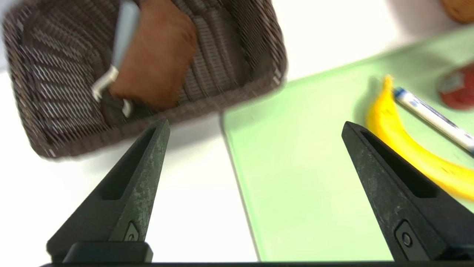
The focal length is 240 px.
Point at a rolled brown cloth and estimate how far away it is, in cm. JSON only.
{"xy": [156, 55], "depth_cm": 28.6}
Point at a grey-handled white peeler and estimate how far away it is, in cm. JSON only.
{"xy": [118, 55], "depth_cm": 31.1}
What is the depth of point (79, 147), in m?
0.26
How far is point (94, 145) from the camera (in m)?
0.26
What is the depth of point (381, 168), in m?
0.09
